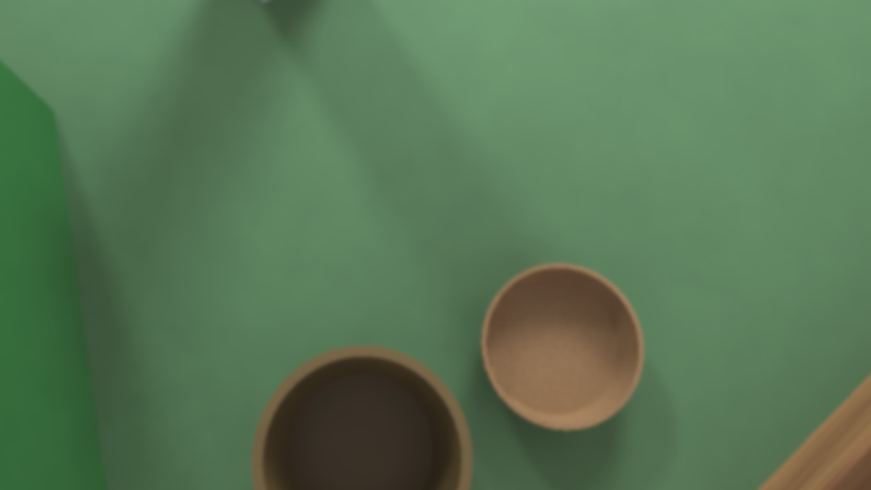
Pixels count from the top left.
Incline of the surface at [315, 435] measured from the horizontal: 0°
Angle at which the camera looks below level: 78°
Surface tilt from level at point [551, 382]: 0°
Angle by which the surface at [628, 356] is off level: 78°
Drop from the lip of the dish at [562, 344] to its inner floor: 1.5 centimetres
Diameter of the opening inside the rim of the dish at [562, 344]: 5.5 centimetres
